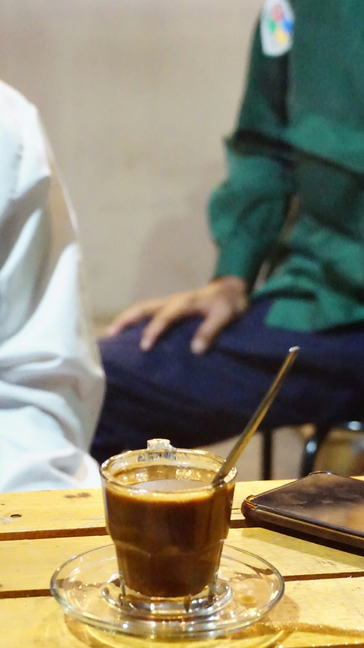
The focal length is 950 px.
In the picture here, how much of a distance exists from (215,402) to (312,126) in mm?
637

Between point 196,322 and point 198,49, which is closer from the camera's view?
point 196,322

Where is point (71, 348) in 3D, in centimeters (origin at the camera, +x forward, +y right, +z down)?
(105, -12, 3)

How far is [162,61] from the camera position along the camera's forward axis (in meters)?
2.39

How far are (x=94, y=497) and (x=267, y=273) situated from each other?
4.25 ft

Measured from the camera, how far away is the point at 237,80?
95.5 inches

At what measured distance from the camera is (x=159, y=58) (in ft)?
7.83

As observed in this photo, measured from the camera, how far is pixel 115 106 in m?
2.39

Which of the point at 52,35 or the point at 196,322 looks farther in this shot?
the point at 52,35

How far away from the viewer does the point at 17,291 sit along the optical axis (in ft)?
3.40

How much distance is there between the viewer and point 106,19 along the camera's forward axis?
235 centimetres

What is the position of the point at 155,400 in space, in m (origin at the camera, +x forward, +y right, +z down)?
(1.85, -0.05, 0.15)

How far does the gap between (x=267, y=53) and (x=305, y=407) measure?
33.0 inches

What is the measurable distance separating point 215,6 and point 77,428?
1.60 metres

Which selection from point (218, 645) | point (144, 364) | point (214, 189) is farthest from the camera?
point (214, 189)

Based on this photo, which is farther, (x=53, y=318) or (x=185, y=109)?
(x=185, y=109)

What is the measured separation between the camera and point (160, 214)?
246 centimetres

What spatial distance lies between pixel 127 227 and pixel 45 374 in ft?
4.79

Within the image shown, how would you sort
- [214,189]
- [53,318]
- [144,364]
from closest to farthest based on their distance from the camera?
[53,318] < [144,364] < [214,189]

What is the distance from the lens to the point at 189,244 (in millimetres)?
2472

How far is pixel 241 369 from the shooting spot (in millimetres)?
1894

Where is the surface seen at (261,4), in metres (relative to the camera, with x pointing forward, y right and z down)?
(2.39, 0.20, -0.79)

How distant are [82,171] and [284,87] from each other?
1.88ft
